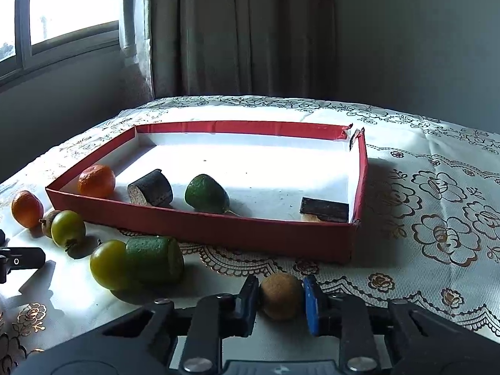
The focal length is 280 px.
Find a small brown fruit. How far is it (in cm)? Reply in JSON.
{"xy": [281, 291], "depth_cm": 14.6}
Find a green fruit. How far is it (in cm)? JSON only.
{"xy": [204, 193], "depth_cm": 22.1}
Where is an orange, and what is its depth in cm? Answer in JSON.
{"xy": [96, 181], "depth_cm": 24.1}
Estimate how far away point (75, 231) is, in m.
0.194
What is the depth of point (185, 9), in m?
0.615
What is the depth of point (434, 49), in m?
0.824
